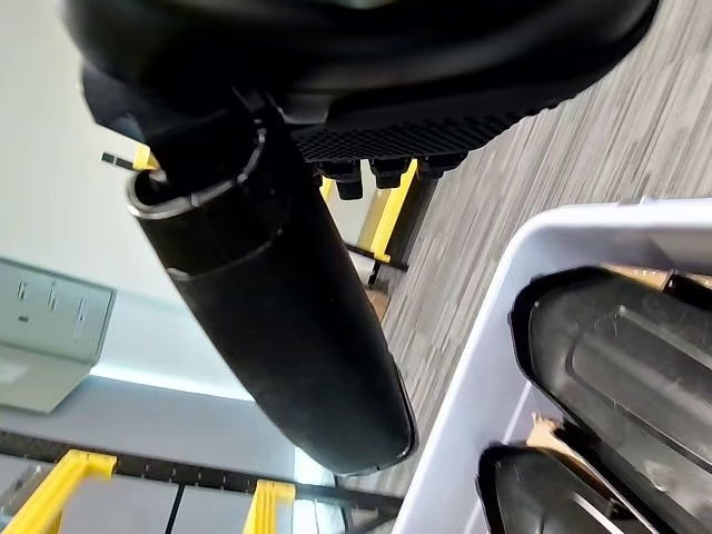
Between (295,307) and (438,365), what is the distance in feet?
4.09

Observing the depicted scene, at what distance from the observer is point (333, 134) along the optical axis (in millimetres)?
69

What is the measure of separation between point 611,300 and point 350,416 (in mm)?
278

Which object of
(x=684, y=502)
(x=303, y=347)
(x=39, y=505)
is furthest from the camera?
(x=39, y=505)

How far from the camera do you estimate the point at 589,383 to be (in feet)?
0.84

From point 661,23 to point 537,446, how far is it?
3.447ft

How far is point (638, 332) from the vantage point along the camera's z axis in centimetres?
23.4

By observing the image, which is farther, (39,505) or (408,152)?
(39,505)

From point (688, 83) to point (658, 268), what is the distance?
72.7 centimetres

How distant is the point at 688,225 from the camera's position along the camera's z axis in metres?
0.22

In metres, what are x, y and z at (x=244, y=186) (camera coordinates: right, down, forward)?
(-0.018, -0.014, 0.053)

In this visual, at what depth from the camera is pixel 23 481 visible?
0.60 metres

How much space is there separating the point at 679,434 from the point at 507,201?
1.05 metres

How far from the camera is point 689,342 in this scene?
0.661ft

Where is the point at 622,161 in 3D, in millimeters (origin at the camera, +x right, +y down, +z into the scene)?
(629, -268, 782)

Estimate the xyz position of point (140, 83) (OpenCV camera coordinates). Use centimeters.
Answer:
(-3.1, -2.8, 4.8)

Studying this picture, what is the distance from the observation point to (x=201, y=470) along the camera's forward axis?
28.71 inches

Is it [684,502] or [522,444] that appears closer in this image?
[684,502]

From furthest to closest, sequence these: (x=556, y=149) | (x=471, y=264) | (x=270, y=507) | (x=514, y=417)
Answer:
(x=471, y=264), (x=556, y=149), (x=270, y=507), (x=514, y=417)

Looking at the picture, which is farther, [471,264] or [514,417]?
[471,264]

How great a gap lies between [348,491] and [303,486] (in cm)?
11.4

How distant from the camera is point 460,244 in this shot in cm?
132.4

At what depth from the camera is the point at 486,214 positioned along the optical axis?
48.26 inches
